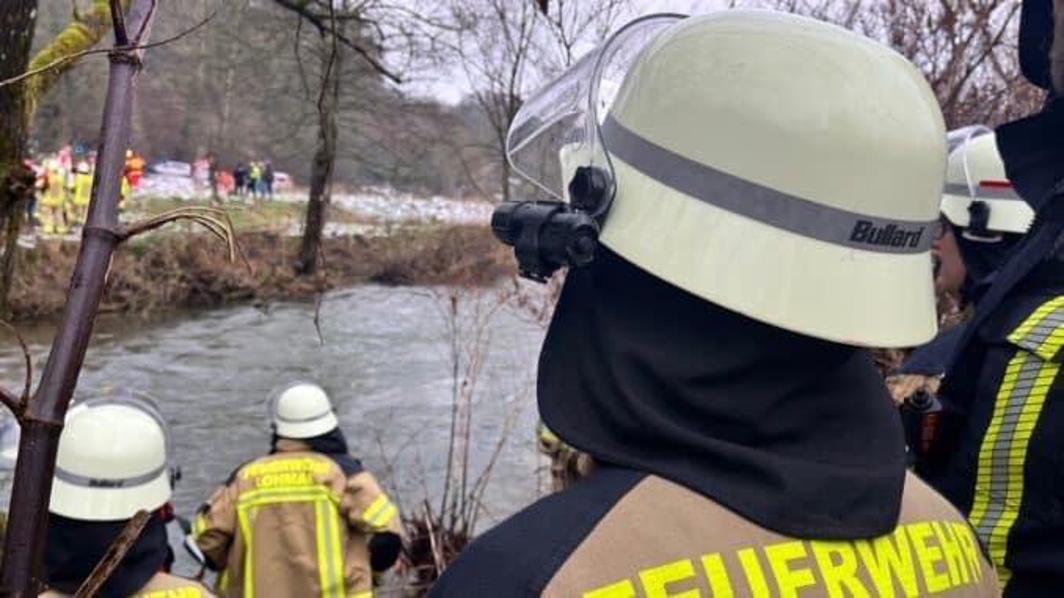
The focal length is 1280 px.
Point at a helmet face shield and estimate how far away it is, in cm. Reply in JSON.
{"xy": [576, 112], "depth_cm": 113.4}
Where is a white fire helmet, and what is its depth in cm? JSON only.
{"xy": [758, 167], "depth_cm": 94.9}
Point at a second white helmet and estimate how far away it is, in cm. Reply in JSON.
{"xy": [112, 460], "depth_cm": 204.9}
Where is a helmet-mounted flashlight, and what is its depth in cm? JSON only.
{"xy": [556, 226], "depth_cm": 99.6}
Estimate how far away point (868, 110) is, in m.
0.951
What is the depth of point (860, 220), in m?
0.964
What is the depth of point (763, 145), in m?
0.942
